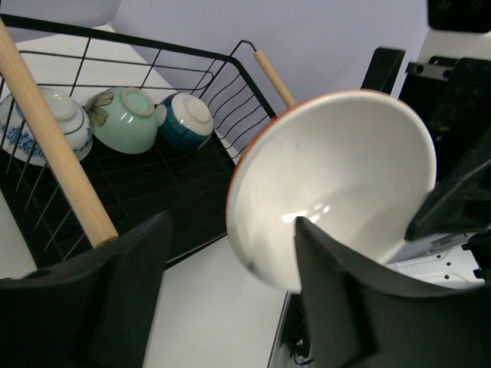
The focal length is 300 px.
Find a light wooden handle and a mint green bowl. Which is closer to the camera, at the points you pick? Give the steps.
Light wooden handle: pixel (80, 195), depth ≈ 21.7 cm
Mint green bowl: pixel (123, 119), depth ≈ 45.0 cm
Depths: 21.7 < 45.0
Closer: light wooden handle
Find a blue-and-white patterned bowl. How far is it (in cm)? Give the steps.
Pixel: (186, 128)
Opposite edges: (163, 100), (205, 142)
Apparent size = √((205 - 163)² + (142 - 100)²) = 59 px
Actual size ≈ 10.6 cm
Depth = focal length × actual size / apparent size = 300 × 10.6 / 59 = 53.9 cm
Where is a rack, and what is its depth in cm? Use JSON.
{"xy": [152, 182], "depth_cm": 51.1}
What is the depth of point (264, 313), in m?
0.58
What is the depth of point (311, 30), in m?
0.61
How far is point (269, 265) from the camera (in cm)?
16.5
